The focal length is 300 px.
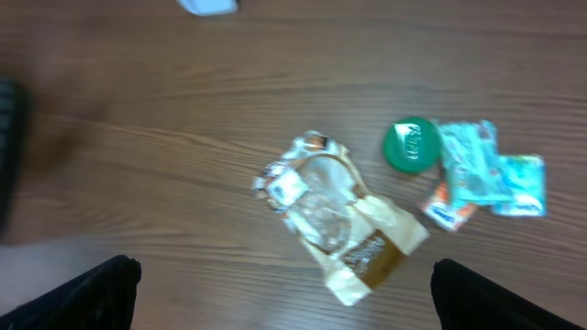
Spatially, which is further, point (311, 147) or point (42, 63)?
point (42, 63)

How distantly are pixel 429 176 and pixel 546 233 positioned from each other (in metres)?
0.154

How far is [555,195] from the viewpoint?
37.5 cm

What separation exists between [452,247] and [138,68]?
23.50 inches

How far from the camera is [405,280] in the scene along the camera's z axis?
410 mm

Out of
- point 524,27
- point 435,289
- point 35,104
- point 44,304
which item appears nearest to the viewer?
point 44,304

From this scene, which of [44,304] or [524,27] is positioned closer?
[44,304]

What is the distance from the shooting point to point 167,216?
20.00 inches

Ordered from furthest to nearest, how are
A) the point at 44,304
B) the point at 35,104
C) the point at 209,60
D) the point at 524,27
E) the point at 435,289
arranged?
1. the point at 35,104
2. the point at 209,60
3. the point at 524,27
4. the point at 435,289
5. the point at 44,304

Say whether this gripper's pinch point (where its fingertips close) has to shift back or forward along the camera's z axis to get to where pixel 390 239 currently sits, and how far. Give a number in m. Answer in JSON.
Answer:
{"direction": "forward", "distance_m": 0.292}

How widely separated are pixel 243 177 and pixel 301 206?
0.372ft

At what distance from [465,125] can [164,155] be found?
1.543 feet

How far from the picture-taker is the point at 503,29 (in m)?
0.404

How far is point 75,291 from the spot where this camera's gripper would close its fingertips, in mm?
56

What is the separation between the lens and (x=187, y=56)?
1.711 ft

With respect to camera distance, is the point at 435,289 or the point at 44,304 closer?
the point at 44,304

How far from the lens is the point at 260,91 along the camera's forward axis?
483 mm

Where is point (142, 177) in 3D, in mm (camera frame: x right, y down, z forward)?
(-263, 24, 526)

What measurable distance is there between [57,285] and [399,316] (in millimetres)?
609

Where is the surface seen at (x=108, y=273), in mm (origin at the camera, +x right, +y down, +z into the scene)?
(-48, 29, 78)

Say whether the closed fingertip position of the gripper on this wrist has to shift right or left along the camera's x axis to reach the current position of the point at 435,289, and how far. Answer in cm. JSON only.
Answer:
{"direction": "right", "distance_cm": 4.7}

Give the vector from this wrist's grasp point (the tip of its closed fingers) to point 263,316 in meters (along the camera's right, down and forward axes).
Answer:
(-0.042, 0.201, 0.361)

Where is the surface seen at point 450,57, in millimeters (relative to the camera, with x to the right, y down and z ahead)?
(226, -151, 418)

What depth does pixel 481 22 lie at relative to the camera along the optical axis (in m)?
0.412

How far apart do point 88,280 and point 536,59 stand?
52.2 cm

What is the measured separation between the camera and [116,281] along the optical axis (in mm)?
81

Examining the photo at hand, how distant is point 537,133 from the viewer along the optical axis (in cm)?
38.6
